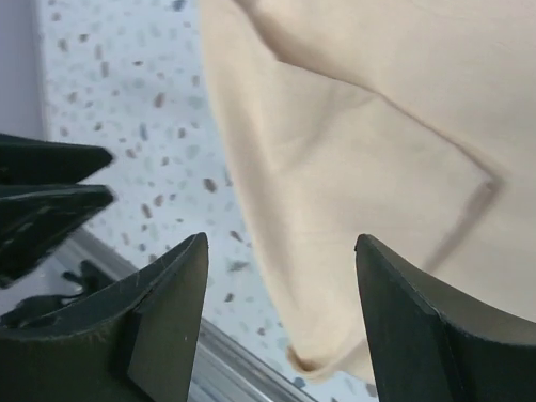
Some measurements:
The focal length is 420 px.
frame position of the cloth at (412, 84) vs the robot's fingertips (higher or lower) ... higher
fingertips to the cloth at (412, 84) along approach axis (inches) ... 3.5
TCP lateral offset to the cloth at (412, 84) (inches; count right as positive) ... +2.5
